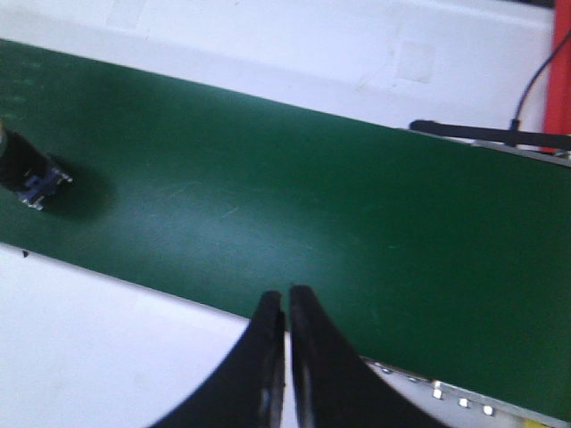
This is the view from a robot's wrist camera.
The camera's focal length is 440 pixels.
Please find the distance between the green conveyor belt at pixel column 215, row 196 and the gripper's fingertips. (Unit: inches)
Around 7.3 in.

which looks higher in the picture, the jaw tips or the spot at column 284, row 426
The jaw tips.

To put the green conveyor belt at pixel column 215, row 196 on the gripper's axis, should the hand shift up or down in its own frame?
Down.

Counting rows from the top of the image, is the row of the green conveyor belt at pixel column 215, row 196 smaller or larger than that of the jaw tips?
Smaller.

